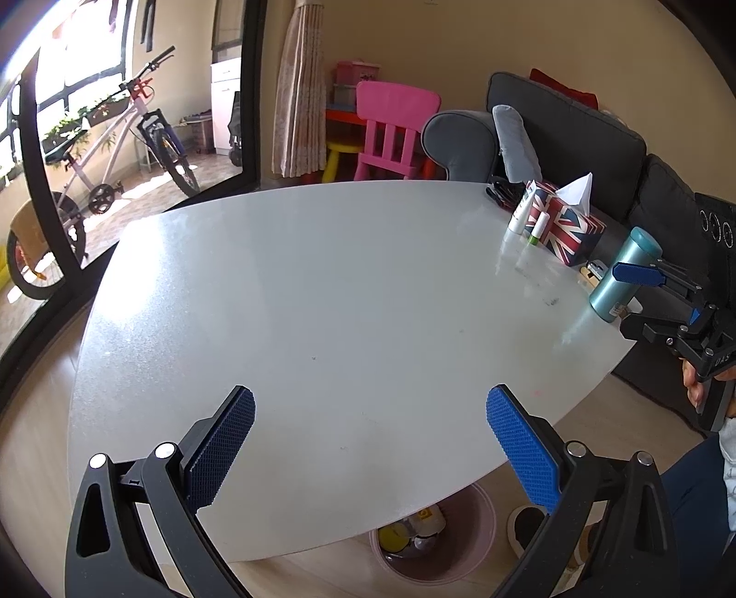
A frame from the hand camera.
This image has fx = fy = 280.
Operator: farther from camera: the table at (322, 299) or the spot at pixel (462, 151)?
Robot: spot at pixel (462, 151)
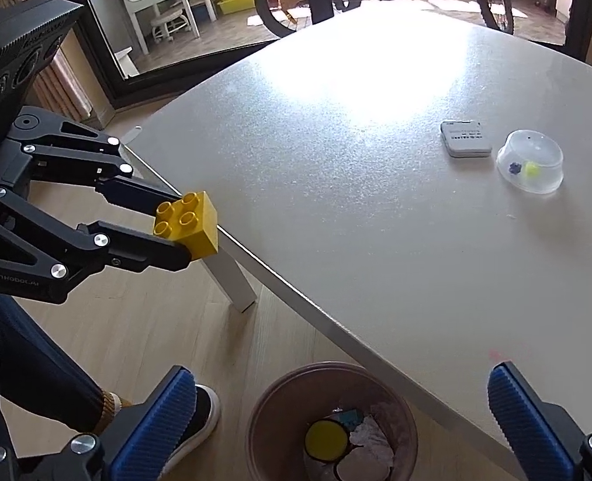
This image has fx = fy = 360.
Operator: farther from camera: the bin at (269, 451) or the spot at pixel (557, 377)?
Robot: bin at (269, 451)
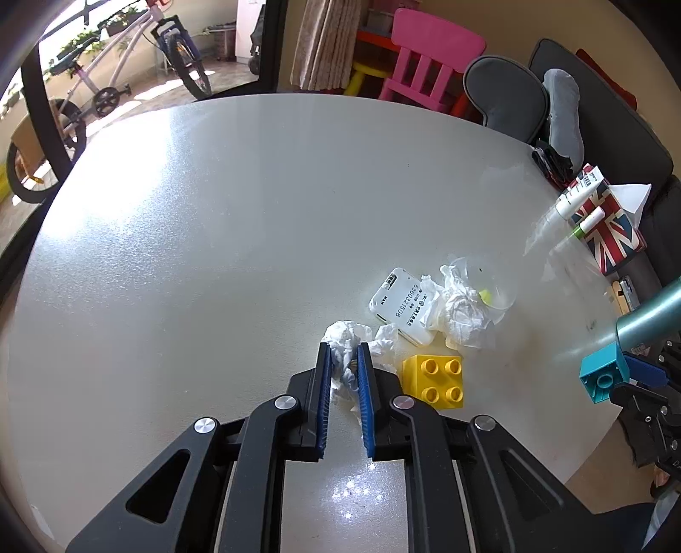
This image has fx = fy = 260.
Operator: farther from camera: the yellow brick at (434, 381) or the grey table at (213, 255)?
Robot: grey table
